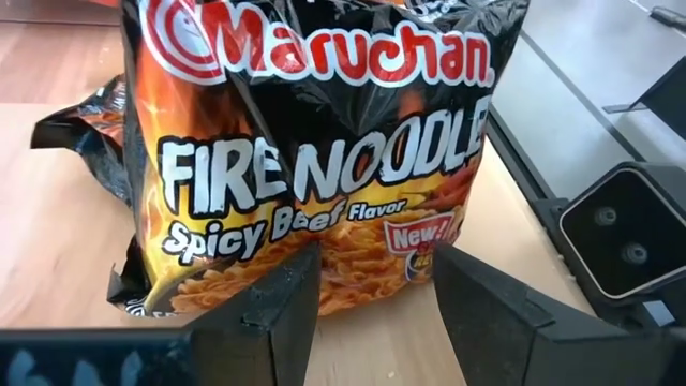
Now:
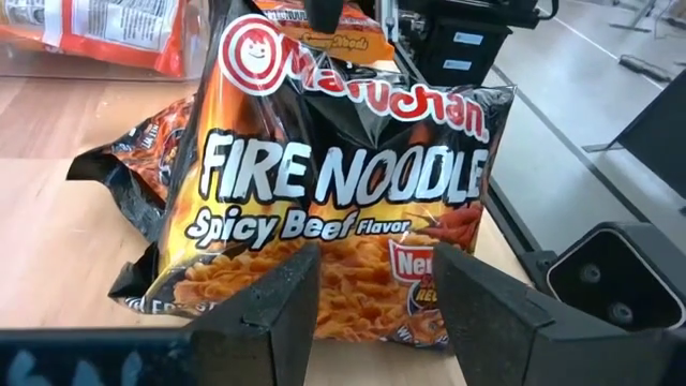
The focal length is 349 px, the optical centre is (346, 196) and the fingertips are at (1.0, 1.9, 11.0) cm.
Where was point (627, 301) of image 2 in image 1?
[643, 242]
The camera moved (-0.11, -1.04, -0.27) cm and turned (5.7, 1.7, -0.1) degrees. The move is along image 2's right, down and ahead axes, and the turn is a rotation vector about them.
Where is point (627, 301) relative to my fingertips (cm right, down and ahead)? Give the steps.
In image 1: (643, 242)
Lens distortion: small
Corrected for the turn = (643, 242) rotated by (-5.7, -1.7, 0.1) degrees = (631, 277)
Shift in y = 277 - 301 = -24 px
Pixels from centre = 277 - 196 = 81 px
Depth = (focal length · move down - pixels from centre · move ahead) / shift = (349 · (-1.04) - 81 · (-0.27)) / (-24) = (-362.96 - (-21.87)) / (-24) = -341.09 / (-24) = 14.2 cm
Right of the camera ≈ 11.6 cm
Down from the camera ≈ 4.4 cm
From the fingertips = (right, down, depth) - fingertips = (11.6, 4.4, 14.2) - (1.0, 1.9, 11.0) = (10.6, 2.5, 3.2) cm
Between the fingers? no
